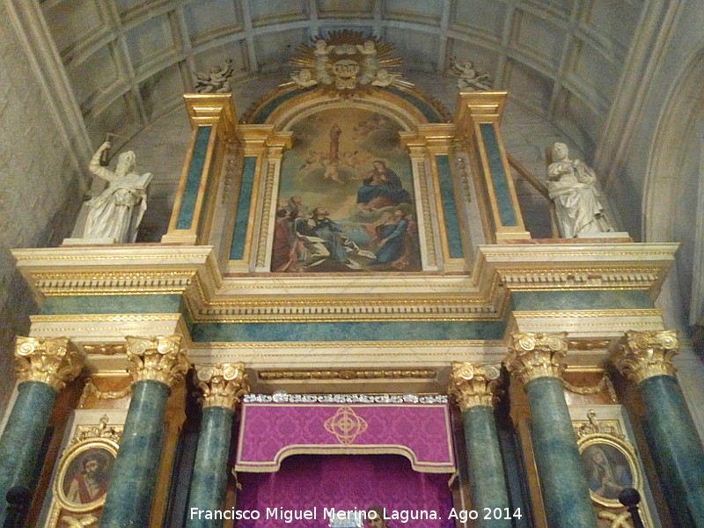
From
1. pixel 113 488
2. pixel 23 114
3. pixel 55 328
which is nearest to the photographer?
pixel 113 488

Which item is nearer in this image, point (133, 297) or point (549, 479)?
point (549, 479)

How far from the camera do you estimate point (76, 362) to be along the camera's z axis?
7.20 m

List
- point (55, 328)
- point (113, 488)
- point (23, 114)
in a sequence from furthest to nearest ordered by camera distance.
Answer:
1. point (23, 114)
2. point (55, 328)
3. point (113, 488)

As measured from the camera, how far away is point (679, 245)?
812cm

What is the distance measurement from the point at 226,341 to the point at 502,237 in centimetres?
337

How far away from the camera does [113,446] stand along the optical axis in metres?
7.14

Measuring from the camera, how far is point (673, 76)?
8.25 m

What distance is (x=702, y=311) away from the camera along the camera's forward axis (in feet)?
26.5

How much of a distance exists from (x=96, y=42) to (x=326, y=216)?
171 inches

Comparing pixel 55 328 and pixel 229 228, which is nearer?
pixel 55 328

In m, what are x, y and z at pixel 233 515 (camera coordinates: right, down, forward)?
(-1.21, 2.57, 7.02)

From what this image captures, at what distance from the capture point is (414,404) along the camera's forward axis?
7172 mm

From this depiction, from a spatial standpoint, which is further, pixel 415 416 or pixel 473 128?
pixel 473 128

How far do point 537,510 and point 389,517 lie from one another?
58.0 inches

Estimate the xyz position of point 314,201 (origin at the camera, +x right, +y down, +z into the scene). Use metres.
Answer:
(-0.52, -0.88, 9.63)

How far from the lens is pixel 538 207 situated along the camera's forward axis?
32.7 ft

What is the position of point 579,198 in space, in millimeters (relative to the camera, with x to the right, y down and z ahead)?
(2824, -814, 8531)

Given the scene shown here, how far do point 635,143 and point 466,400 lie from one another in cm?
456

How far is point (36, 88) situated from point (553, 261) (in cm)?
683

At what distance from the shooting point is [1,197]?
8.12 metres

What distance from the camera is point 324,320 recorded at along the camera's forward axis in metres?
7.84

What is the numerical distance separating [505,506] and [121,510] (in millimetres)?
3480
